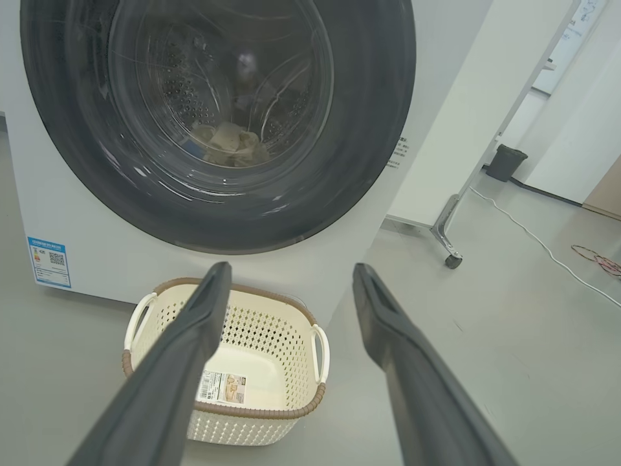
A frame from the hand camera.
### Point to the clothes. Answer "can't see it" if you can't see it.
(229, 144)

